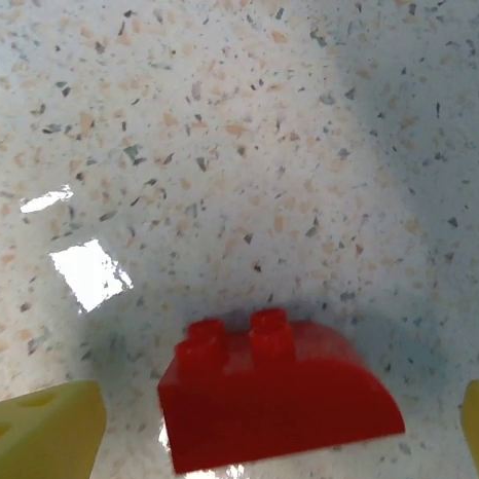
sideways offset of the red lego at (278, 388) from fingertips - Left: 0.1 cm.
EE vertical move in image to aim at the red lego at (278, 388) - Up.
